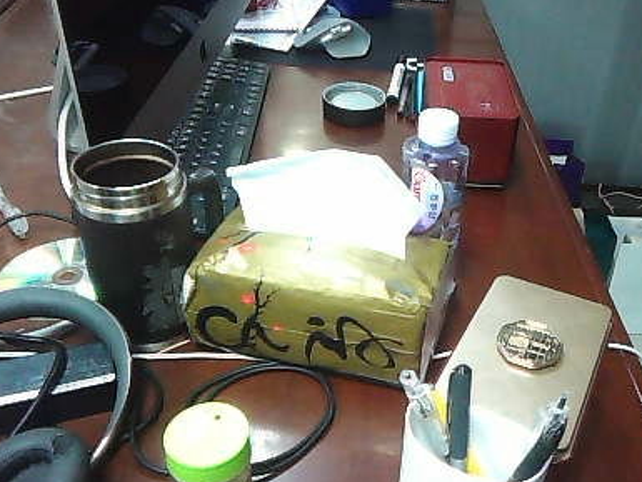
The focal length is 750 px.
1. Which sits in front relative to the camera, the tissue box at pixel (317, 307) or the bottle at pixel (212, 471)?
Closer: the bottle
2. Taking depth into account, what's the distance between the bottle at pixel (212, 471) and the point at (32, 414)?
About 17.2 cm, straight-line.
3. Is the separation between the point at (32, 414) and the camera under 90 cm?
yes
4. Let me know whether the point at (62, 170) is farther from the camera than 60 cm.
yes
5. Would you say the point at (482, 271) is behind the point at (250, 52), depth-wise, from the camera's view?
no
6. I'm trying to figure out if the point at (546, 37) or the point at (487, 162) is closer to the camera. Which?
The point at (487, 162) is closer to the camera.
7. Say whether the point at (177, 341) is located less than 33 cm from the camera that shot this.
no
